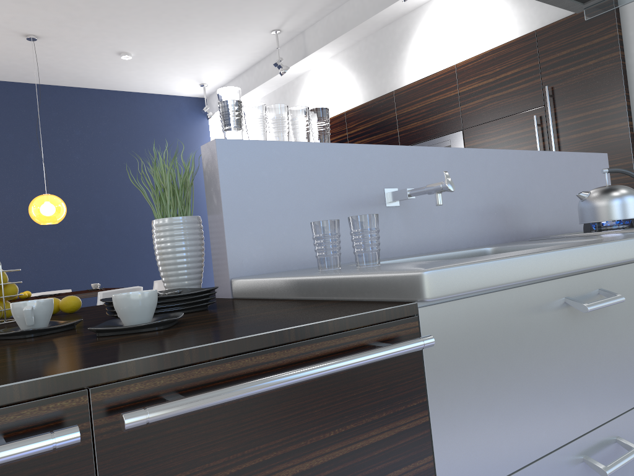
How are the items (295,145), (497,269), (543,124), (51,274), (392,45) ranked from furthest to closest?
(51,274)
(392,45)
(543,124)
(295,145)
(497,269)

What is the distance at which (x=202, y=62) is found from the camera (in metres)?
7.03

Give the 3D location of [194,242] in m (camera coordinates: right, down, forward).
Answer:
(-0.36, 0.01, 1.61)

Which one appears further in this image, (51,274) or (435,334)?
(51,274)

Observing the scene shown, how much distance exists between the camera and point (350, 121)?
20.3 ft

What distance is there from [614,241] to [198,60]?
253 inches

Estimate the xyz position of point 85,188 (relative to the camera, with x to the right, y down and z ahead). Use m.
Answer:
(-3.13, -0.66, 7.40)

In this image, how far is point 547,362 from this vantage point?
3.80ft

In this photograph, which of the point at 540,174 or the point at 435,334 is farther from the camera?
the point at 540,174

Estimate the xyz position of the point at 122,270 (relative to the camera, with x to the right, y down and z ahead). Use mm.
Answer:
(-2688, 450, 7604)

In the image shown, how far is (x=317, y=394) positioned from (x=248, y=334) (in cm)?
14

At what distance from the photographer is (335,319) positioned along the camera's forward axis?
842 mm

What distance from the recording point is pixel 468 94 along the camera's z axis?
4.86 m

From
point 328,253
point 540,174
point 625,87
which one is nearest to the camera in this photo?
point 328,253

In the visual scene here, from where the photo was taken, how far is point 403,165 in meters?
1.95

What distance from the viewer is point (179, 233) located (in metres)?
1.58

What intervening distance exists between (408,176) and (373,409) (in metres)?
1.22

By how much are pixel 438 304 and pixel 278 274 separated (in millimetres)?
502

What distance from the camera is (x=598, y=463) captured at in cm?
119

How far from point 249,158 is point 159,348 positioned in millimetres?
935

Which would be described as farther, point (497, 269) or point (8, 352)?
point (497, 269)

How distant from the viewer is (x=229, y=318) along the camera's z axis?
101cm

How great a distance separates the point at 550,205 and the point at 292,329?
6.63ft
